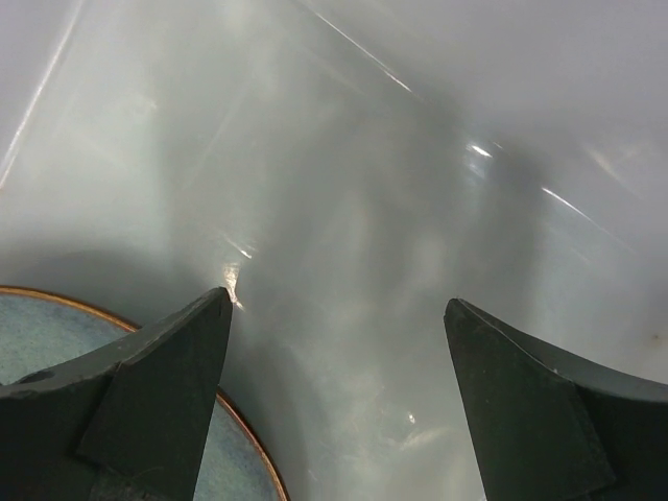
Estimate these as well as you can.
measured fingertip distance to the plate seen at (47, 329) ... 10.2cm
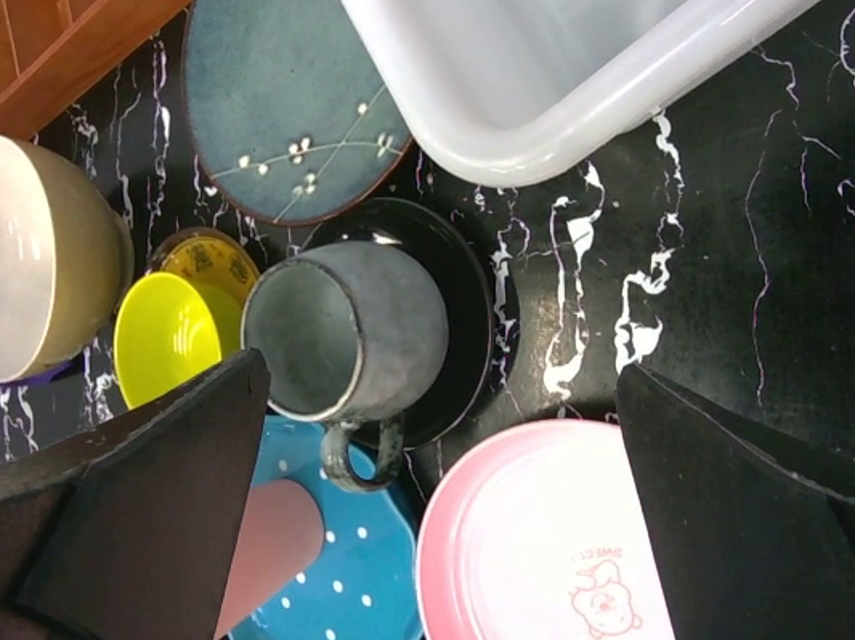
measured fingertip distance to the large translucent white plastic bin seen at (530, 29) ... 23.7cm
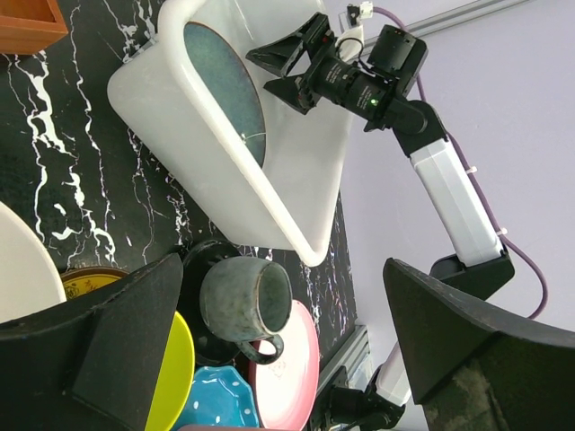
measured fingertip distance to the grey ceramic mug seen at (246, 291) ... 21.8cm
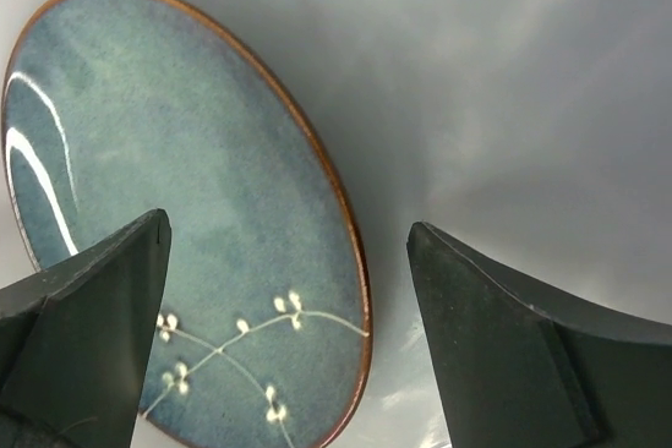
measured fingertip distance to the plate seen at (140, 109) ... 8.5cm
